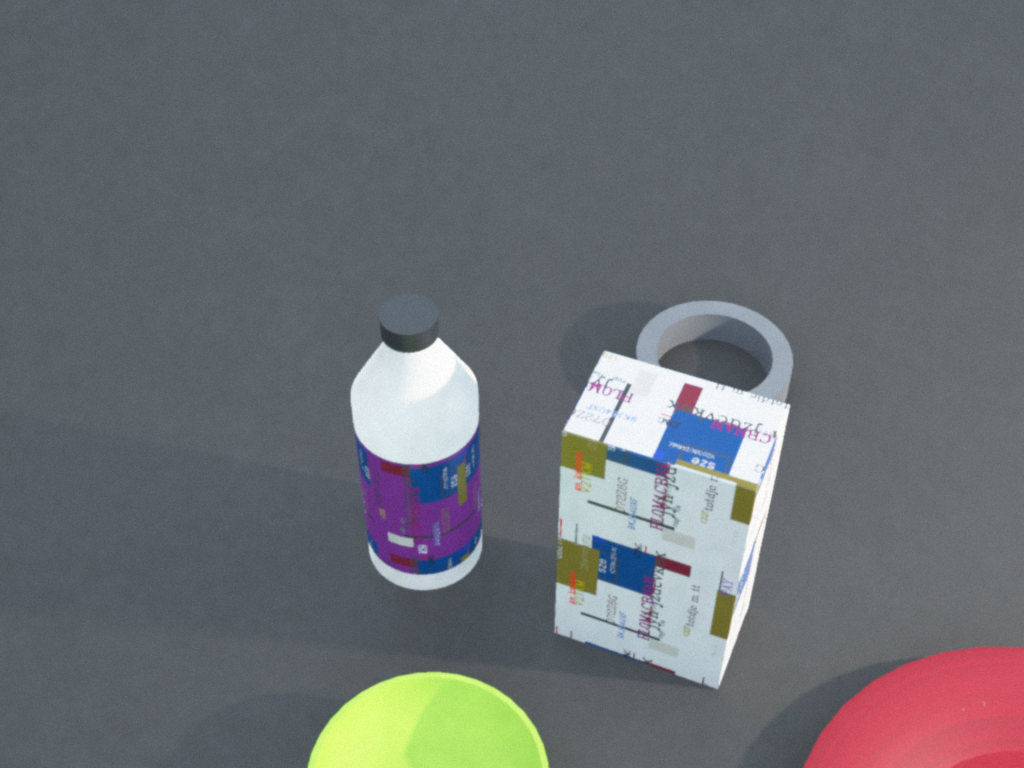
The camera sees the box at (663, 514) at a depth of 28 in.
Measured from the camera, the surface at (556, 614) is 32 in away.
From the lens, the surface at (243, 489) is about 35 in away.
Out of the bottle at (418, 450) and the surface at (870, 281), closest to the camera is the bottle at (418, 450).
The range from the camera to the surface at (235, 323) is 39 in.
